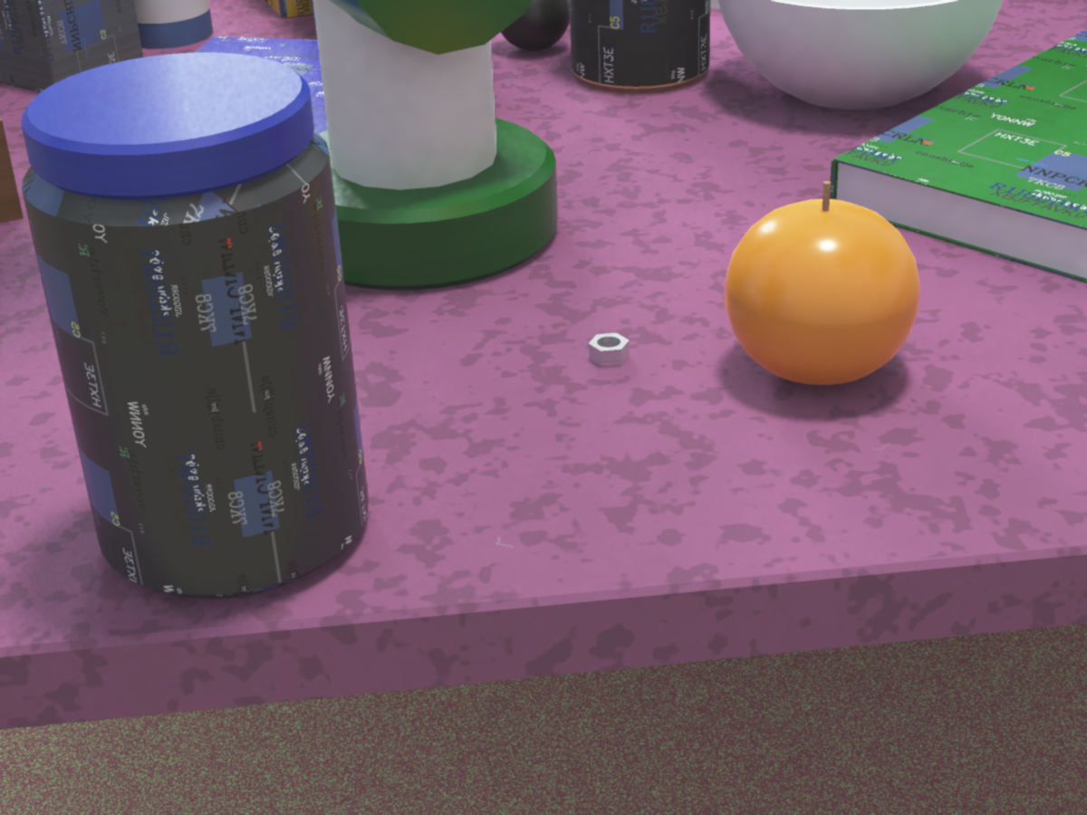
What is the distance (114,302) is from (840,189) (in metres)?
0.373

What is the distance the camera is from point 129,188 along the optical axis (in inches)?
16.20

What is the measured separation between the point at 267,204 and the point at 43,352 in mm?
233

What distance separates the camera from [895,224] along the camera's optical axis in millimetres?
688

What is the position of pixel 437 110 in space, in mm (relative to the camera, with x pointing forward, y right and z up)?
(641, -42, 117)

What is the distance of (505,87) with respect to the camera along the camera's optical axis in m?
0.862

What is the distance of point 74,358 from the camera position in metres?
0.446

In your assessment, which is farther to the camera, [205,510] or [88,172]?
[205,510]

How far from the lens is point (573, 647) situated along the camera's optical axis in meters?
0.482

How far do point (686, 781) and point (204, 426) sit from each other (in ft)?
3.771

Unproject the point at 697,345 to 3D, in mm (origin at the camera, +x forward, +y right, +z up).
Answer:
(604, 57, 23)

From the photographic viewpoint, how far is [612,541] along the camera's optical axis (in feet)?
1.629

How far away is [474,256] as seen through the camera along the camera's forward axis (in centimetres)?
64.9

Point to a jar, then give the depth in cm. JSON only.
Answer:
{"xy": [199, 318], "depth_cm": 42.7}

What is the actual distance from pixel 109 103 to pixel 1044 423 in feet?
1.042

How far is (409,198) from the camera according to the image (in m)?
0.646

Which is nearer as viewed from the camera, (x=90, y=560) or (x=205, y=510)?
(x=205, y=510)

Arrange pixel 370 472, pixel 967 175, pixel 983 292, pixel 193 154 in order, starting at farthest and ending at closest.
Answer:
pixel 967 175, pixel 983 292, pixel 370 472, pixel 193 154
